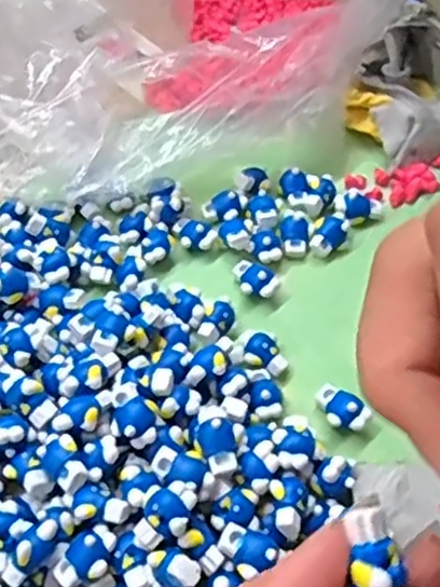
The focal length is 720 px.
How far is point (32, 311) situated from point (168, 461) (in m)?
0.094

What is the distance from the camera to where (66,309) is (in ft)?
0.969

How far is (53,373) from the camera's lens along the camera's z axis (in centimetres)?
26.9

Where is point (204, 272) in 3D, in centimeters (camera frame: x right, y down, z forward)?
(-0.7, -1.0, 32.2)

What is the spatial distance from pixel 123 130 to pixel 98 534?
0.572 ft

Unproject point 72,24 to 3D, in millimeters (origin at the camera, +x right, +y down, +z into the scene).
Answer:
(-84, -153, 401)

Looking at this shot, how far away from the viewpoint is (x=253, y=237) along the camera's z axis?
0.325 metres

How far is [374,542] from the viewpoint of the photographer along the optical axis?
15.2 cm

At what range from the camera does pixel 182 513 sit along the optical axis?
9.18 inches

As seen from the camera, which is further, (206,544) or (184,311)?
(184,311)

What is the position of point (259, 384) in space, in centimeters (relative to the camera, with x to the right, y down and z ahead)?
(1.5, 3.5, 28.3)

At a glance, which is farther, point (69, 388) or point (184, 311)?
point (184, 311)

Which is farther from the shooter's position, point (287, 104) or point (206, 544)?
point (287, 104)

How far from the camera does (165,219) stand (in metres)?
0.330

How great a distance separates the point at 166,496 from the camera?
9.23 inches

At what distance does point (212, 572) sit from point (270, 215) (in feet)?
0.518

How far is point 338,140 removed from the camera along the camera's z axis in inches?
13.87

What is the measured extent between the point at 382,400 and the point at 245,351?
0.481ft

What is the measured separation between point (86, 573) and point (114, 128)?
7.35 inches

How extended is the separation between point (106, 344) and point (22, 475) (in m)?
0.055

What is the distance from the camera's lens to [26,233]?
0.320 m
